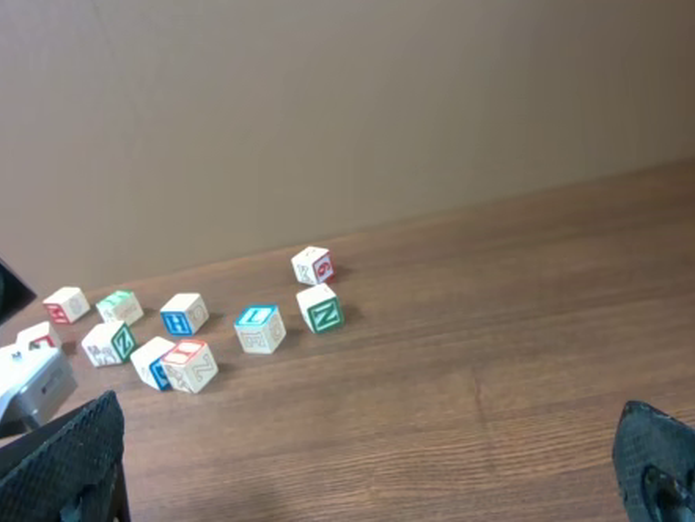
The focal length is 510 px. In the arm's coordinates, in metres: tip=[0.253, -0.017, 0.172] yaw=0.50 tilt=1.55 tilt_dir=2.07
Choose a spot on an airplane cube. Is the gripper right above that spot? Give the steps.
Airplane cube: pixel (183, 312)
Spot straight below the gripper: below the image
Offset right in the image: about -0.217 m
Offset up in the image: about 0.339 m
Image right, in the arm's axes = (cos(yaw), sin(yaw)) = (cos(0.50), sin(0.50)) = (0.878, 0.479)
Image up, in the arm's axes = (-sin(yaw), cos(yaw)) = (-0.479, 0.878)
Move = offset right * image right + offset up * image up = -0.217 * (0.878, 0.479) + 0.339 * (-0.479, 0.878) = (-0.353, 0.194) m
Target = tip + move = (0.253, -0.017) + (-0.353, 0.194) = (-0.100, 0.177) m
Length of the move = sqrt((-0.353)^2 + 0.194^2) = 0.403 m
Lined up (within 0.02 m)? 0.403 >= 0.02, so no
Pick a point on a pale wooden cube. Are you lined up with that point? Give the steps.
Pale wooden cube: pixel (191, 365)
Spot straight below the gripper: below the image
Offset right in the image: about -0.182 m
Offset up in the image: about 0.255 m
Image right, in the arm's axes = (cos(yaw), sin(yaw)) = (cos(0.50), sin(0.50)) = (0.878, 0.479)
Image up, in the arm's axes = (-sin(yaw), cos(yaw)) = (-0.479, 0.878)
Move = offset right * image right + offset up * image up = -0.182 * (0.878, 0.479) + 0.255 * (-0.479, 0.878) = (-0.282, 0.137) m
Target = tip + move = (0.253, -0.017) + (-0.282, 0.137) = (-0.029, 0.120) m
Length of the move = sqrt((-0.282)^2 + 0.137^2) = 0.314 m
Lined up (within 0.02 m)? 0.314 >= 0.02, so no
